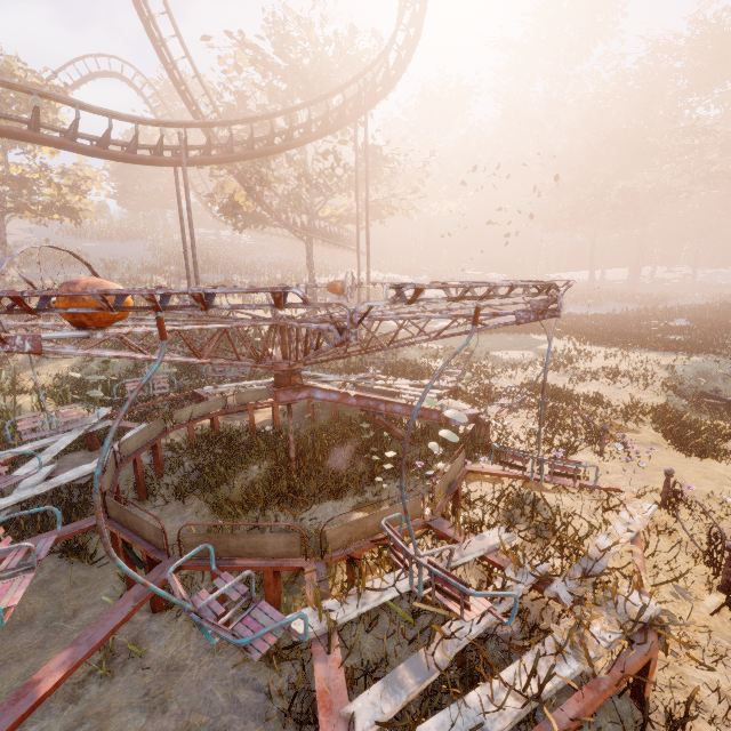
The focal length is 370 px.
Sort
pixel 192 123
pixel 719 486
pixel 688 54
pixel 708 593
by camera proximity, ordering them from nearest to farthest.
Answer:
1. pixel 708 593
2. pixel 719 486
3. pixel 192 123
4. pixel 688 54

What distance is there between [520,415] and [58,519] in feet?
35.5

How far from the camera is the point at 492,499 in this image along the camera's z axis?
22.0 feet

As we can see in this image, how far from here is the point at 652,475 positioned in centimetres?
767

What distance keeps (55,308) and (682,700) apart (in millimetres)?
6446

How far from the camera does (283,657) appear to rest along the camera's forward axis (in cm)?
409

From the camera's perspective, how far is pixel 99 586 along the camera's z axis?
5789mm

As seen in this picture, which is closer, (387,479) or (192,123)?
(387,479)

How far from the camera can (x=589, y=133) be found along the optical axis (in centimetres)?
4709

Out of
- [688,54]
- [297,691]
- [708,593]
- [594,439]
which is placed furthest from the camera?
[688,54]

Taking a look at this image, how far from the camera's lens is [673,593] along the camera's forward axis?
477 centimetres

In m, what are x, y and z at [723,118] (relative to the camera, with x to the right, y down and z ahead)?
(60.22, -41.59, 61.47)

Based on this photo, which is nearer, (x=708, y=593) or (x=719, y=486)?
(x=708, y=593)

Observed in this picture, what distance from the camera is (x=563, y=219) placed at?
5150 cm

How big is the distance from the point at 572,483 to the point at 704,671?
2.11 m

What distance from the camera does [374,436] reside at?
9.44 m

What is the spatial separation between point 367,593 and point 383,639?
709 mm

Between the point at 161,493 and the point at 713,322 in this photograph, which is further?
the point at 713,322

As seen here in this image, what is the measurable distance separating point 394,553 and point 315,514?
3.34 m

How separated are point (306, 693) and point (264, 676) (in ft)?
1.67

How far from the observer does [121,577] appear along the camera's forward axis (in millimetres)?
5871

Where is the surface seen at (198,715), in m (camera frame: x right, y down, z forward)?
(-1.64, 3.44, 3.59)

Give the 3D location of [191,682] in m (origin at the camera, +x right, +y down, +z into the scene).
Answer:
(-1.87, 3.40, 3.92)
